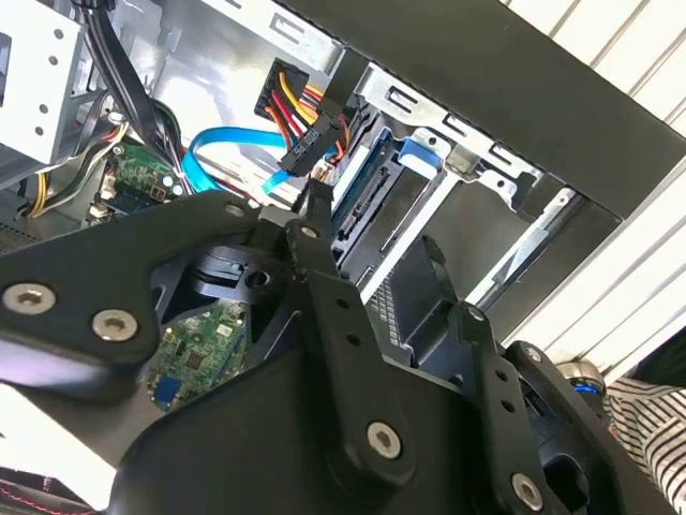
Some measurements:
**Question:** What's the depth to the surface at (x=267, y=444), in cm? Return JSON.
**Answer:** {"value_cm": 6.5}

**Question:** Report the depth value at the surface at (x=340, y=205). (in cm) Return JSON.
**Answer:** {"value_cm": 20.3}

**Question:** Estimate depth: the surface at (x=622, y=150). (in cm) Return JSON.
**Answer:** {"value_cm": 15.8}

